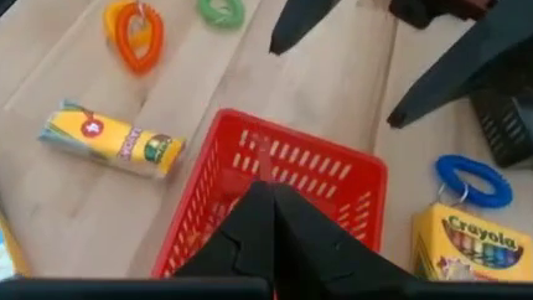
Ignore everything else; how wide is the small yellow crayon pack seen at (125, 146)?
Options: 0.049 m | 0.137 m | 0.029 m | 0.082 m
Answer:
0.029 m
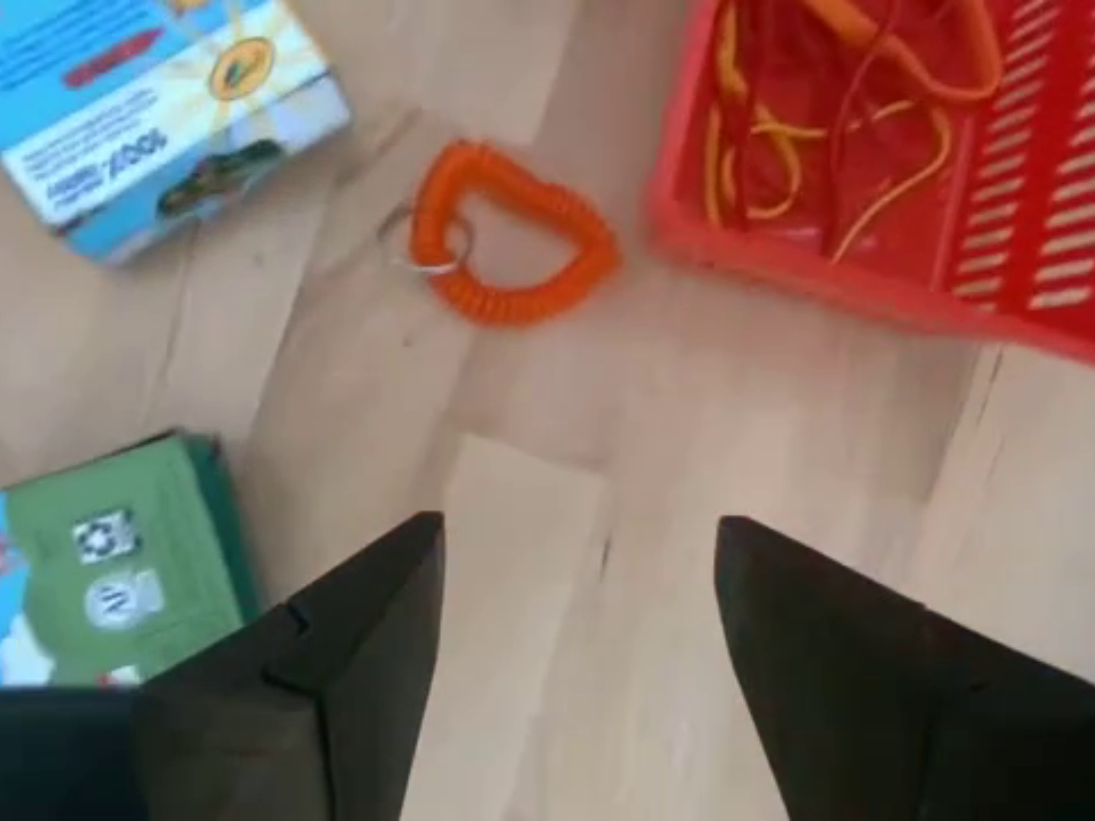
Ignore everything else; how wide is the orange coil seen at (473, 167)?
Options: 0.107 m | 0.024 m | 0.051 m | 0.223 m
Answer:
0.051 m
